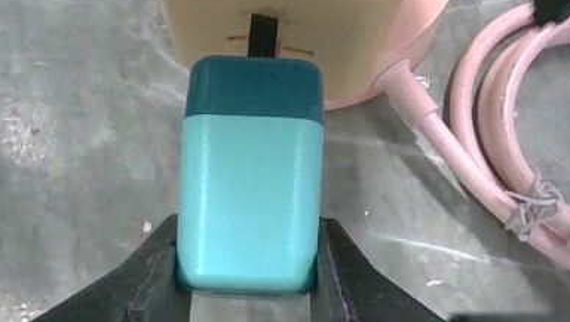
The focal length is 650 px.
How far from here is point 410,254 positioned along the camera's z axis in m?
0.200

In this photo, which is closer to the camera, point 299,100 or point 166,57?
point 299,100

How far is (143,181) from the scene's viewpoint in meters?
0.205

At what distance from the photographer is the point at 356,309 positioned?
0.090 metres

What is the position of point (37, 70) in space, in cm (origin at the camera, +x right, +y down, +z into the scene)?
(-8.4, -3.1, 21.7)

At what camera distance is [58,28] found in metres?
0.223

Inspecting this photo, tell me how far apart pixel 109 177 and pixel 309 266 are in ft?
0.356

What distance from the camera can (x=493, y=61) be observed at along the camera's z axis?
22.5cm

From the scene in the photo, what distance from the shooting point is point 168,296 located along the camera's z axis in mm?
103

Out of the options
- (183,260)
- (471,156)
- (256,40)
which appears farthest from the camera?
(471,156)

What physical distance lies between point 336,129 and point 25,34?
11.2cm

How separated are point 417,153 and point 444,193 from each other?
16mm

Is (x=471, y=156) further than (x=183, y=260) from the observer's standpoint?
Yes

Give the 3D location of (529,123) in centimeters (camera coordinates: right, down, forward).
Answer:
(8.2, -1.3, 21.7)

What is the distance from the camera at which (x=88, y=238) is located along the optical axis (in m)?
0.198

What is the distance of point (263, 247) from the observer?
11.5 centimetres

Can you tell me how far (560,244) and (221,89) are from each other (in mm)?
122

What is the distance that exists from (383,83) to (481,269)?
65 millimetres

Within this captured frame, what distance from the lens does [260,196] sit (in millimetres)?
117

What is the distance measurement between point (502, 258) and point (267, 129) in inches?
4.47

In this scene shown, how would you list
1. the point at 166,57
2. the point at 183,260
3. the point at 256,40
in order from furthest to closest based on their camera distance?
the point at 166,57 > the point at 256,40 > the point at 183,260

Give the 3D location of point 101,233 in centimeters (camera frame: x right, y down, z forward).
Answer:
(-5.7, 2.2, 19.9)

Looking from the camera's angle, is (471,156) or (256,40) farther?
(471,156)
